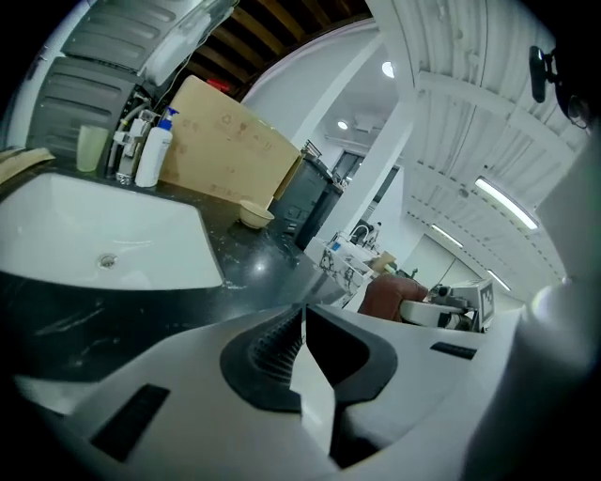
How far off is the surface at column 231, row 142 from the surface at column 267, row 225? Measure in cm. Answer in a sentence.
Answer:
I get 32.2 cm.
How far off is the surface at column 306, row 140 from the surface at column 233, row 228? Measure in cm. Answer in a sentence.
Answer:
I get 76.1 cm.
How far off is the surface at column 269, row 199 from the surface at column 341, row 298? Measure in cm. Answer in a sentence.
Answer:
I get 55.0 cm.
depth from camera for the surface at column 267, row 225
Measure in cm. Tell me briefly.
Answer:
Looks like 51.2 cm.
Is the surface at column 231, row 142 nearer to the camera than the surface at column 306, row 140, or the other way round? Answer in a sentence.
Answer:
It's the surface at column 231, row 142.
